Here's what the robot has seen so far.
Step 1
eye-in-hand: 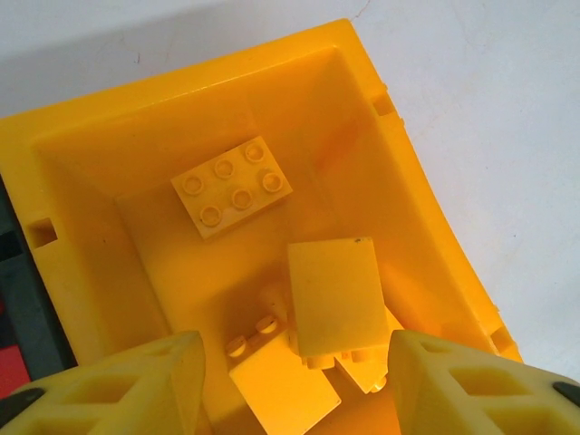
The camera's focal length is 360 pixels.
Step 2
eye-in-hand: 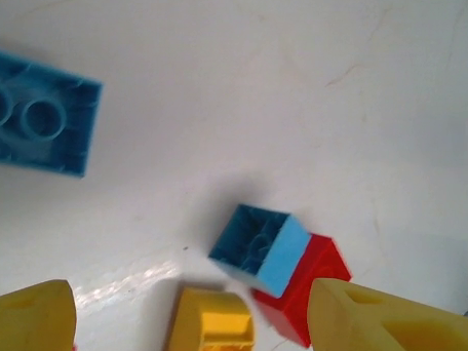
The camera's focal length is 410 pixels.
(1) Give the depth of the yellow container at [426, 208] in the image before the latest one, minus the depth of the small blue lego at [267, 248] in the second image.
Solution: -2.3 inches.
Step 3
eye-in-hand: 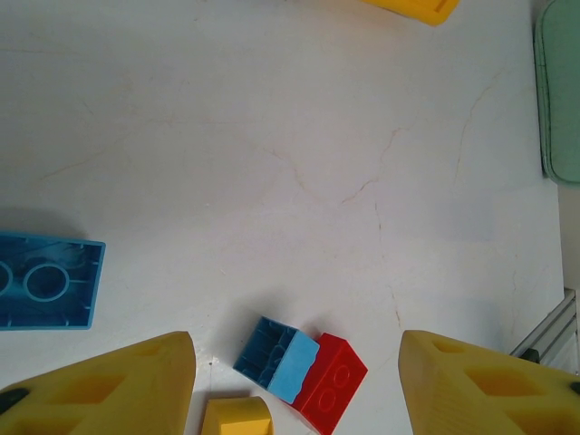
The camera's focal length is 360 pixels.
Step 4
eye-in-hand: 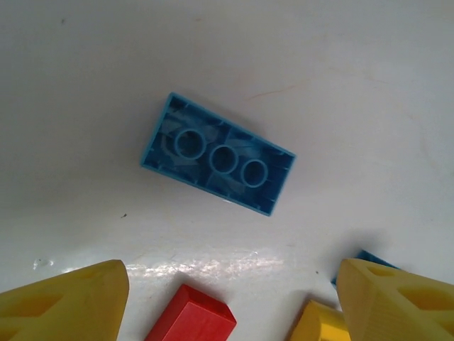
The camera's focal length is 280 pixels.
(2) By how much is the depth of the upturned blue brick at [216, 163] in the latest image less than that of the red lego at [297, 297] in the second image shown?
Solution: 2.7 inches.
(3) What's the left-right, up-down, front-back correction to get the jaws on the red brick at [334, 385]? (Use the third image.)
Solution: Right 0.9 inches / down 4.2 inches / forward 3.0 inches.
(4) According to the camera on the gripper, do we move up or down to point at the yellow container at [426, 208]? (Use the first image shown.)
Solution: Up.
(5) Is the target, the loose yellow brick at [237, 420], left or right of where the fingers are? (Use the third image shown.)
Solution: Left.
